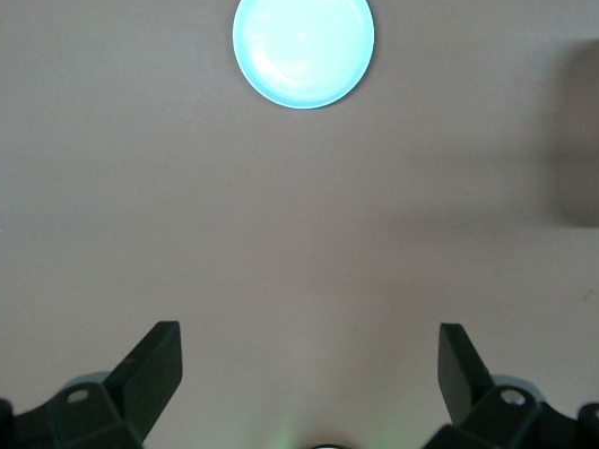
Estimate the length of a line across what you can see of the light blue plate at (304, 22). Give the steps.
Physical size: about 18.5 cm
Edges: (233, 35), (373, 35)
Size in pixels = 373 - 233 = 140 px
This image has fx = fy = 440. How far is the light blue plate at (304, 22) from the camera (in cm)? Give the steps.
Depth = focal length * physical size / size in pixels = 440 * 18.5 / 140 = 58.1 cm
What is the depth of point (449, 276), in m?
0.64
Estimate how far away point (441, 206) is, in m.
0.62
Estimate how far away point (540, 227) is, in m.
0.62
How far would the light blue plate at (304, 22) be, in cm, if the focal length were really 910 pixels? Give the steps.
Depth = focal length * physical size / size in pixels = 910 * 18.5 / 140 = 120.2 cm
